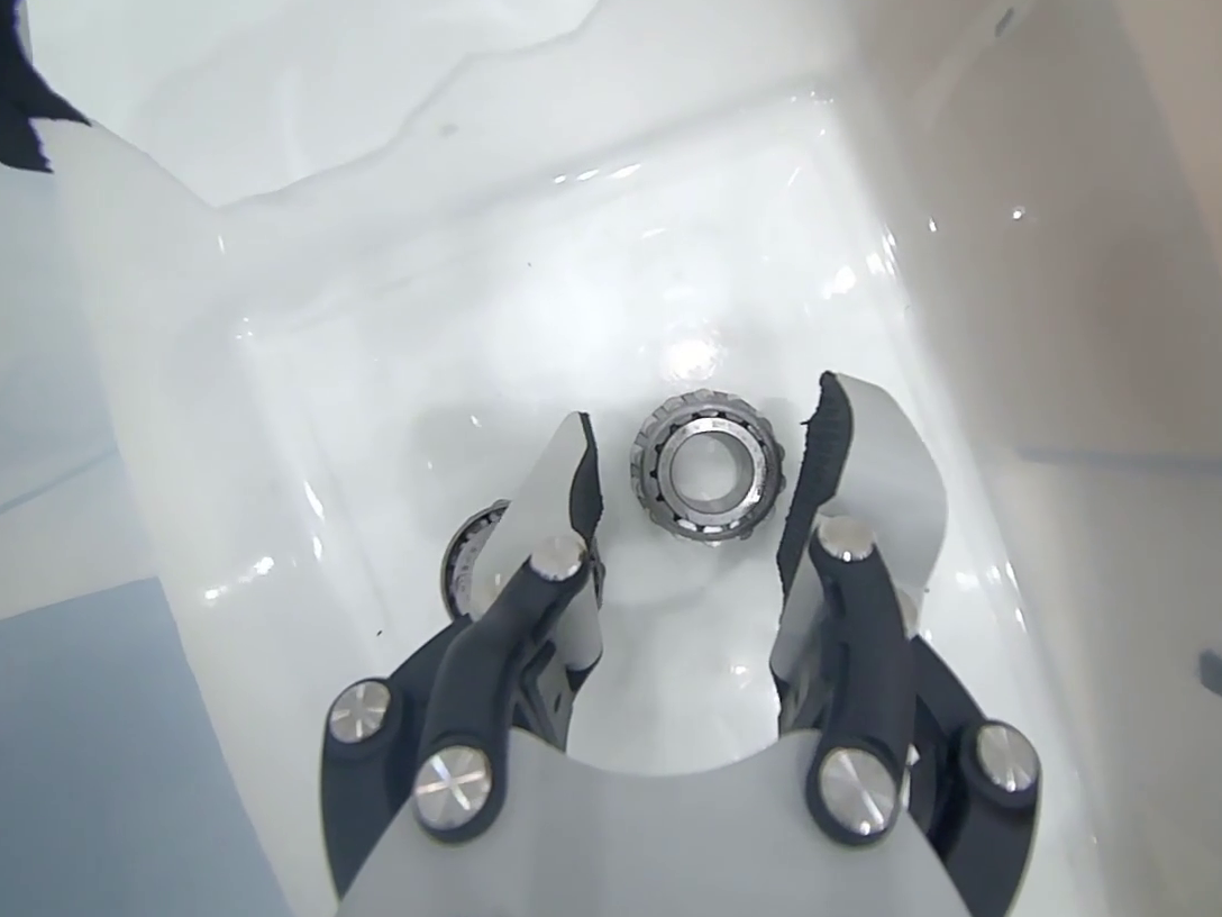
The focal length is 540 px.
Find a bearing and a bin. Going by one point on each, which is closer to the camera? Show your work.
Bearing: pixel (708, 480), depth ≈ 13.5 cm
Bin: pixel (990, 185), depth ≈ 10.4 cm
Depths: 10.4 < 13.5
Answer: bin
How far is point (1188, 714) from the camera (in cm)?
10.1
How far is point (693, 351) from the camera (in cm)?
14.0
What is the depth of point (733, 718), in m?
0.14
